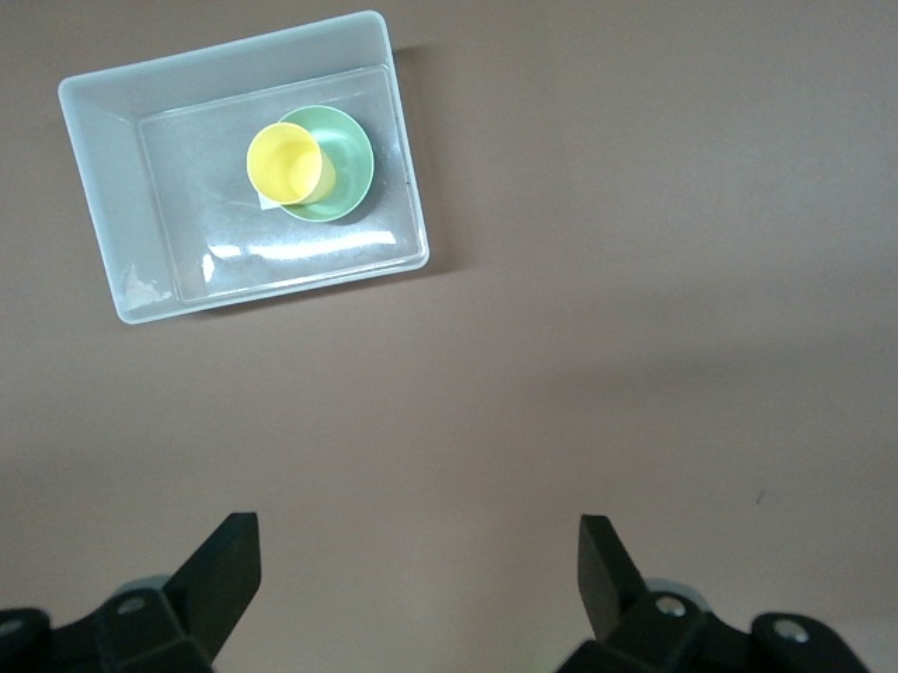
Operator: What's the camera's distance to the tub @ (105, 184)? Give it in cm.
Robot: about 55 cm
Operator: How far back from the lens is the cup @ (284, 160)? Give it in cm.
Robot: about 57 cm
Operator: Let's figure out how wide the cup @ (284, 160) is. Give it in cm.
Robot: about 8 cm
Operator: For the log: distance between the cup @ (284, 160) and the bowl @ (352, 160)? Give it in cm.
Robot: about 8 cm
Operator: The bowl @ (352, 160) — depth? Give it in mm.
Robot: about 611 mm
